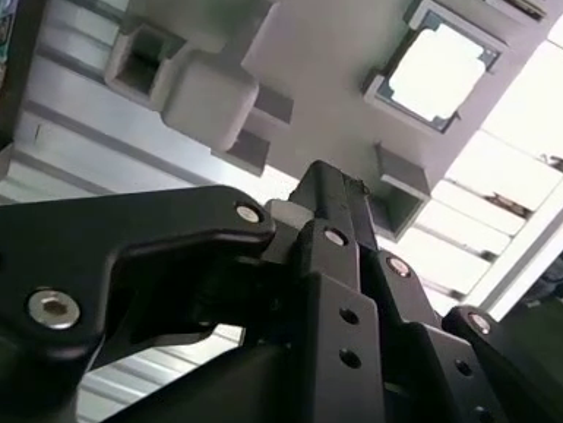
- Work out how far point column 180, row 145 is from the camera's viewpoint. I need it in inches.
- 15.0 in.
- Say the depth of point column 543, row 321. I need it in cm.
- 144.2 cm.
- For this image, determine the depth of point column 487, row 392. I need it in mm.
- 89 mm.
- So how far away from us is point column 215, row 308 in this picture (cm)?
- 10.9 cm.
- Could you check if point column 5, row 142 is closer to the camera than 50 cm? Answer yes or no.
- Yes.
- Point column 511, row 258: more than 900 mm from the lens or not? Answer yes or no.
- No.
